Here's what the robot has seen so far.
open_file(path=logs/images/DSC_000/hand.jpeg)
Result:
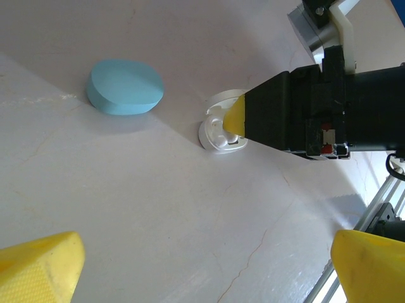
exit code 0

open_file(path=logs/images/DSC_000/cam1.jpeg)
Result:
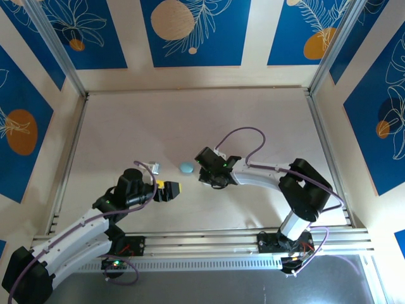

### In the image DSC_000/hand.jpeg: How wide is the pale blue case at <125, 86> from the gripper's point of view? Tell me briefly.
The pale blue case at <125, 86> measures 60 millimeters across.

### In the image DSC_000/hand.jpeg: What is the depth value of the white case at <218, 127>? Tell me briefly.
Relative to the camera, the white case at <218, 127> sits at a depth of 245 millimeters.

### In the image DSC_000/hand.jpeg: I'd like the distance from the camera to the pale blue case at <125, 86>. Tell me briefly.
The distance from the camera to the pale blue case at <125, 86> is 188 millimeters.

